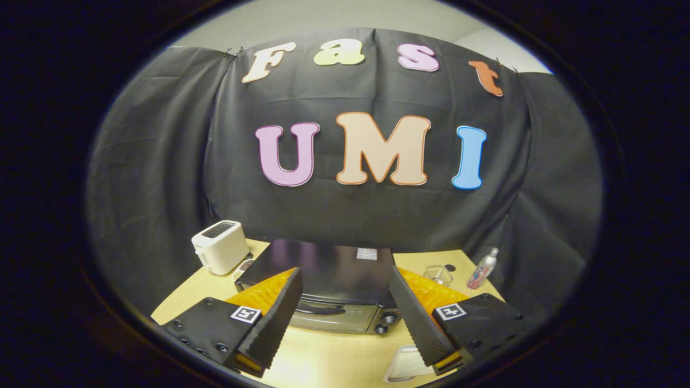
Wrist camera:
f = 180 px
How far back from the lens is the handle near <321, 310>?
247mm.

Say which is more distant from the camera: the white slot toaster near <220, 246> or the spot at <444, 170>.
The spot at <444, 170>.

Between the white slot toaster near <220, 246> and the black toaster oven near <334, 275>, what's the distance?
432mm.

